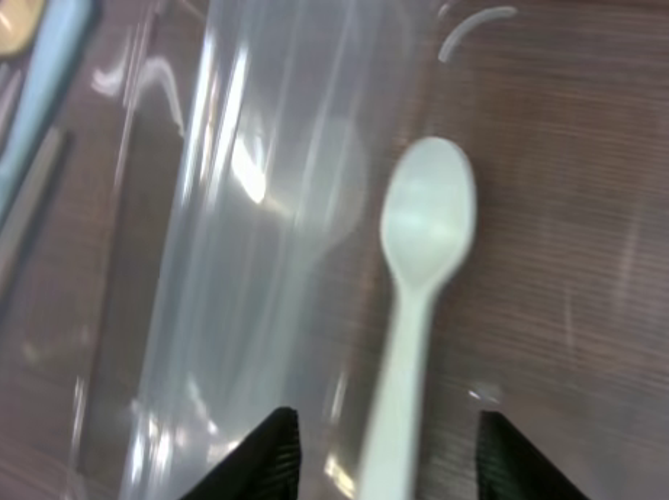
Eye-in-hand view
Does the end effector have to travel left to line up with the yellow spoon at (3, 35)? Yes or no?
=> Yes.
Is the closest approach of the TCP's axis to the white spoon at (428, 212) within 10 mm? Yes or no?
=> No.
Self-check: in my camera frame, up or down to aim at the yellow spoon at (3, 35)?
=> Up.
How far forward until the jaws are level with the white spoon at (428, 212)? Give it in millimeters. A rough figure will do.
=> 95 mm.
